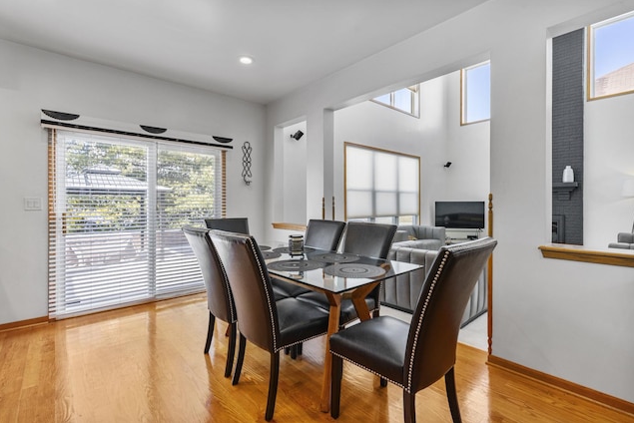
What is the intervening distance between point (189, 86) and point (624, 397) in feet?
15.4

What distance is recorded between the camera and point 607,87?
4.75 meters

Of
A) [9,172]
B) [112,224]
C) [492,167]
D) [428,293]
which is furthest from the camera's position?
[112,224]

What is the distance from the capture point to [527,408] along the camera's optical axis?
67.9 inches

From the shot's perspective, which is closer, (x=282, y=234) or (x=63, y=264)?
(x=63, y=264)

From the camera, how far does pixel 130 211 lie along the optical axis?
3401 millimetres

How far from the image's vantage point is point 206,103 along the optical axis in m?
3.96

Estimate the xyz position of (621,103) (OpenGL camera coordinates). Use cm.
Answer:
(454, 161, -458)

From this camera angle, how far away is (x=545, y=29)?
6.40ft

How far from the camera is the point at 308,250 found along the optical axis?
2.70 metres

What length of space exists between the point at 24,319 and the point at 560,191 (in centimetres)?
724

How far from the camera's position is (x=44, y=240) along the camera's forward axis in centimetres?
294

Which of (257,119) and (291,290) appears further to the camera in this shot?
(257,119)

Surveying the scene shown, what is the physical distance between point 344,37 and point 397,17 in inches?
19.0

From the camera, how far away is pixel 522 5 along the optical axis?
2041 millimetres

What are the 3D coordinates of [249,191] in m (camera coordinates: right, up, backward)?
(-0.97, 0.29, -4.38)

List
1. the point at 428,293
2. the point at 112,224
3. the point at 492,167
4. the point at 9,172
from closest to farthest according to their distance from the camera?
the point at 428,293
the point at 492,167
the point at 9,172
the point at 112,224

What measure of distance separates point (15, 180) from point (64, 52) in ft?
4.25

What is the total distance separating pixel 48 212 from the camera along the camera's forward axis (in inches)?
116

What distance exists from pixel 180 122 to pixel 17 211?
70.6 inches

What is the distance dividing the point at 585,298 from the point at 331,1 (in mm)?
2548

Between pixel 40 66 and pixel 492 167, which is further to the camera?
pixel 40 66

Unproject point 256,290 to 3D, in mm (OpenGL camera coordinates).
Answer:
(-322, -420, -1620)
